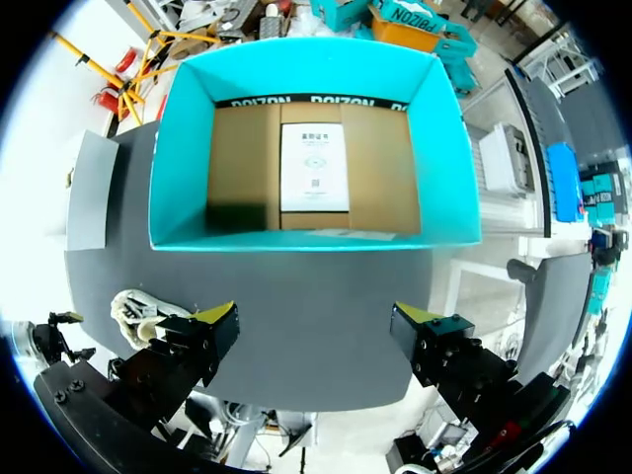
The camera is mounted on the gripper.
[request] Please work out how wide the white sheet is. I need it in centimeters. Leave out the unit.
[reply] 11.0
[request] Farther one, the shoebox or the white sheet?
[reply] white sheet
[request] How far would I have to move to get from the white sheet at (x=315, y=168) to the shoebox at (x=178, y=149) in a straight line? I need it in centimeters. Leave out the unit.
[reply] 22.6
